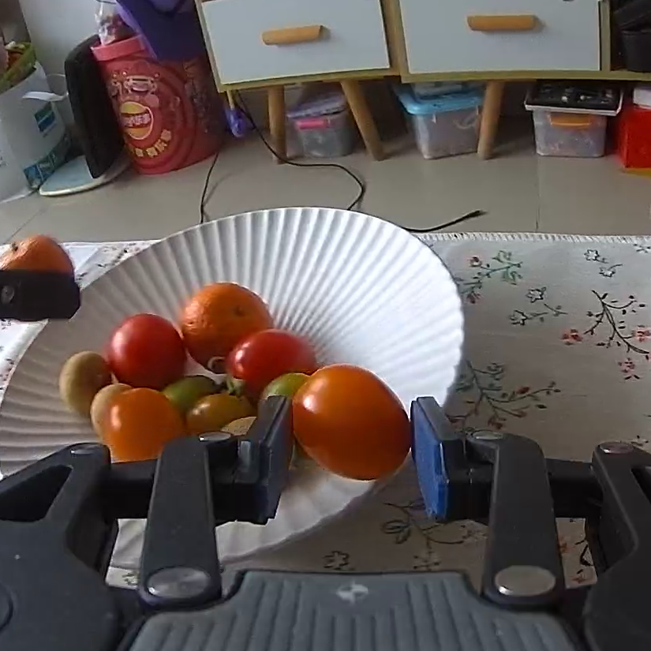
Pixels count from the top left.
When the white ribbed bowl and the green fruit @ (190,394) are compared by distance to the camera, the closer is the green fruit.
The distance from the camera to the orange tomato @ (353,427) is 13.4 cm.
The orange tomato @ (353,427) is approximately 3.1 cm in width.
